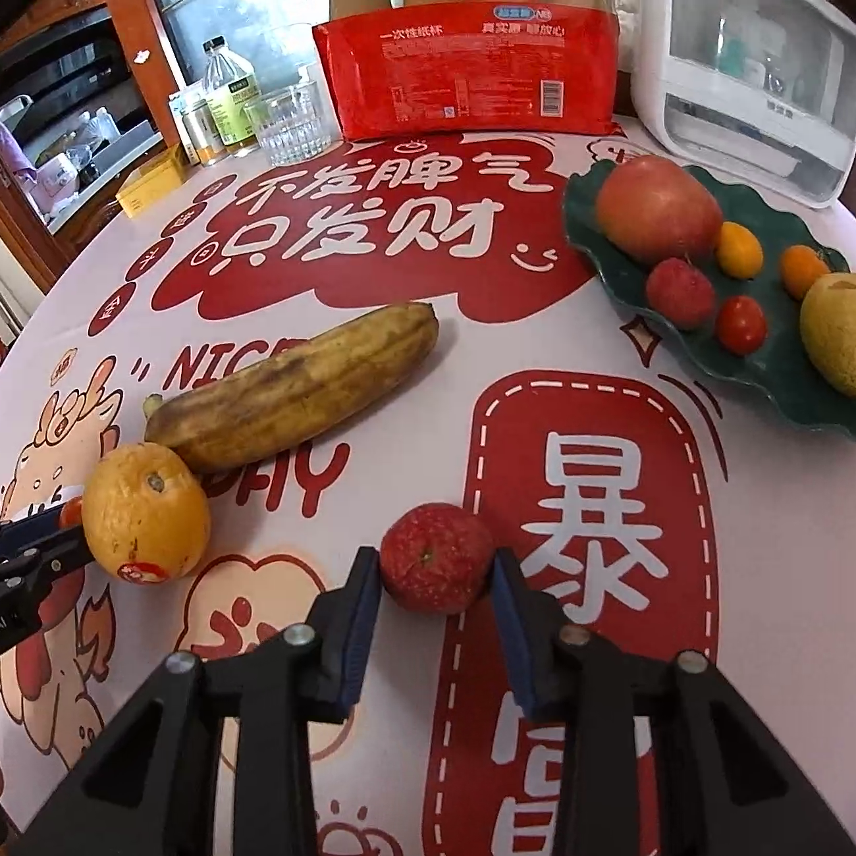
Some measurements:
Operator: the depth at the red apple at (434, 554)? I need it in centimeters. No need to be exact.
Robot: 11 centimeters
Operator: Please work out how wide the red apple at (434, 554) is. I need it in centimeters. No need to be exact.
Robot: 3 centimeters
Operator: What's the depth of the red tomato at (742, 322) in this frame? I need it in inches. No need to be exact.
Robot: 5 inches
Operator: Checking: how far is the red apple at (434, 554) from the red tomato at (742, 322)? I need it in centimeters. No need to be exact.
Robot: 16 centimeters
